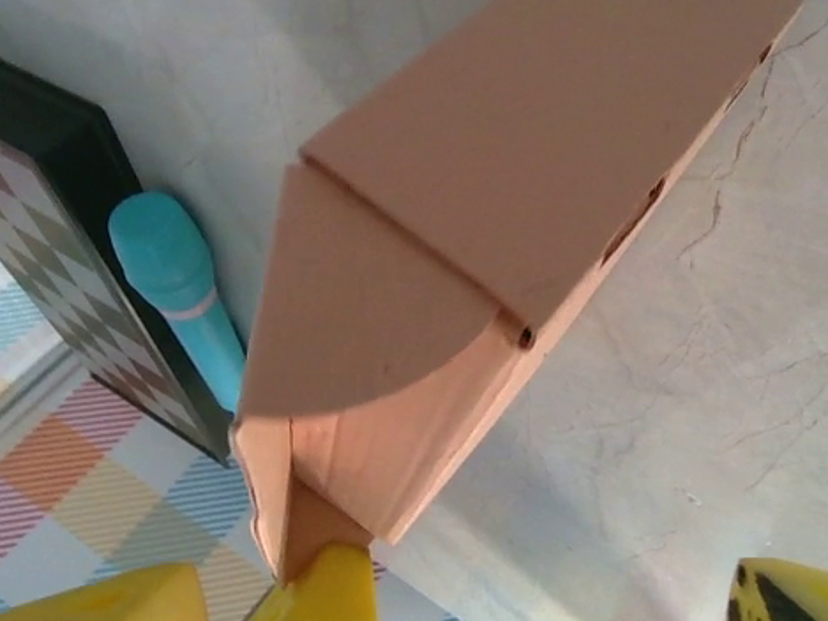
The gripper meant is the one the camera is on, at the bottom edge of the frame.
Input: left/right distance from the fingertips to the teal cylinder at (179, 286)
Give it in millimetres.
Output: 149 millimetres left.
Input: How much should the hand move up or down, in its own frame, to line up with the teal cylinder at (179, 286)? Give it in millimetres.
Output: 68 millimetres down.
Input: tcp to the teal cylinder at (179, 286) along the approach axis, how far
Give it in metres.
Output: Approximately 0.275 metres.
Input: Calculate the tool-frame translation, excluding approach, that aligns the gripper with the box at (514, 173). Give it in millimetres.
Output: 7 millimetres right; 49 millimetres up.
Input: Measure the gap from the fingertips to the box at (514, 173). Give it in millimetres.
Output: Approximately 59 millimetres.
